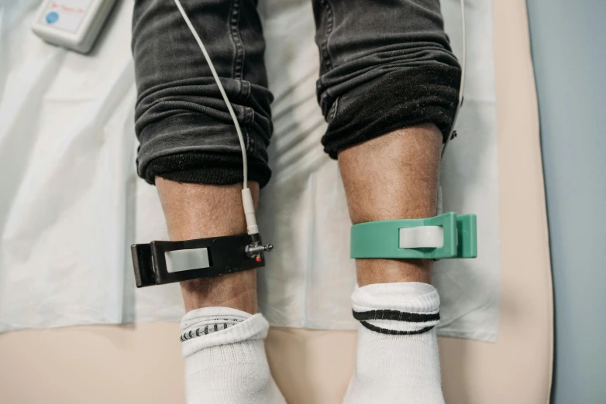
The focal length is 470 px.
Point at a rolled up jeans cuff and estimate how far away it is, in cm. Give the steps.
Position in the image: (393, 105)
Opposite edges: (321, 139), (459, 82)
Size in the image = sqrt((459 - 321)**2 + (139 - 82)**2) = 149 px
Physical size ~ 15.8 cm
Depth = focal length * physical size / size in the image = 470 * 15.8 / 149 = 49.8 cm
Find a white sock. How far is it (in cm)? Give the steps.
Position in the image: (396, 345)
Opposite edges: (394, 402), (397, 283)
Size in the image = sqrt((397 - 394)**2 + (402 - 283)**2) = 119 px
Physical size ~ 12.3 cm
Depth = focal length * physical size / size in the image = 470 * 12.3 / 119 = 48.6 cm
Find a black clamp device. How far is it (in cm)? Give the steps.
Position in the image: (195, 258)
Opposite edges: (133, 265), (273, 248)
Size in the image = sqrt((273 - 133)**2 + (265 - 248)**2) = 141 px
Physical size ~ 14.1 cm
Depth = focal length * physical size / size in the image = 470 * 14.1 / 141 = 47.0 cm
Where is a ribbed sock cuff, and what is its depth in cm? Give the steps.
Position in the image: (224, 335)
Opposite edges: (181, 333), (268, 323)
Size in the image = sqrt((268 - 181)**2 + (333 - 323)**2) = 88 px
Physical size ~ 9.2 cm
Depth = focal length * physical size / size in the image = 470 * 9.2 / 88 = 49.1 cm
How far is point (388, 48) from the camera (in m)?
0.52
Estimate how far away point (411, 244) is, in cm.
47.5
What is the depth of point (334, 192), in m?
0.63
